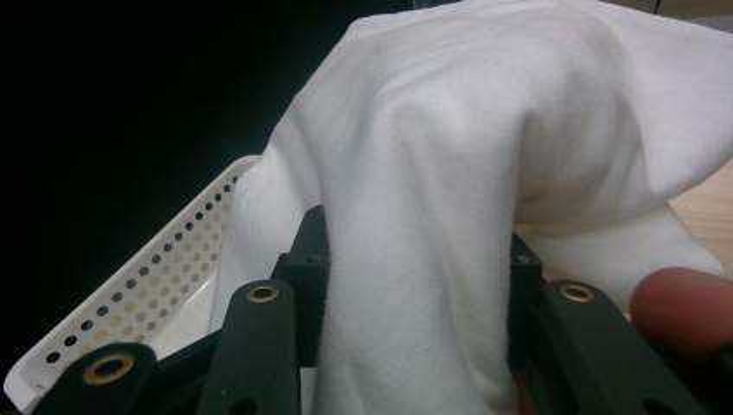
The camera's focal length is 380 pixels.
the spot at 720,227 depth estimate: 28 cm
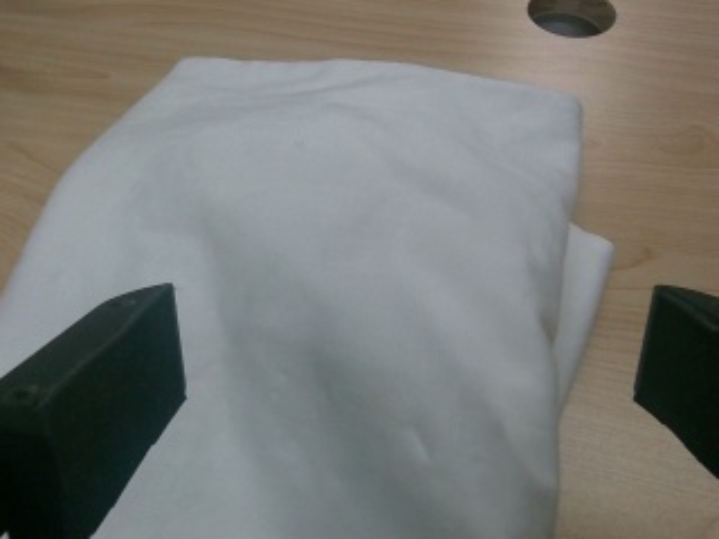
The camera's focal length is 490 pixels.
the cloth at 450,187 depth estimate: 17 cm
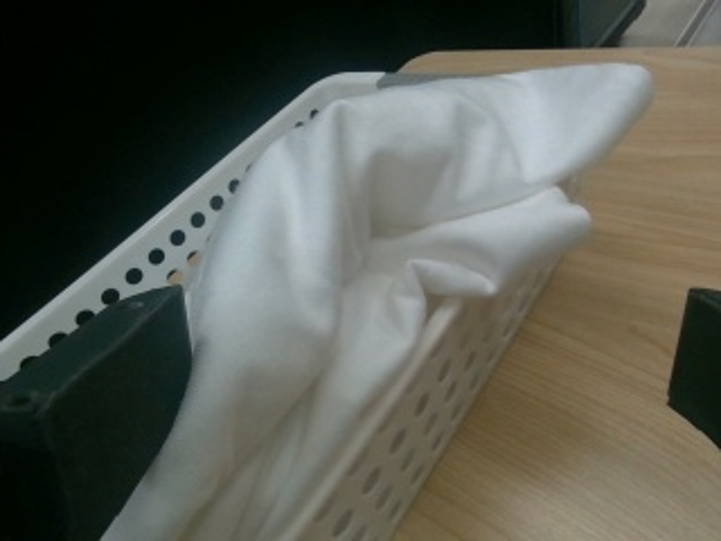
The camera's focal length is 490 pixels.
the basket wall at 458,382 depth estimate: 17 cm
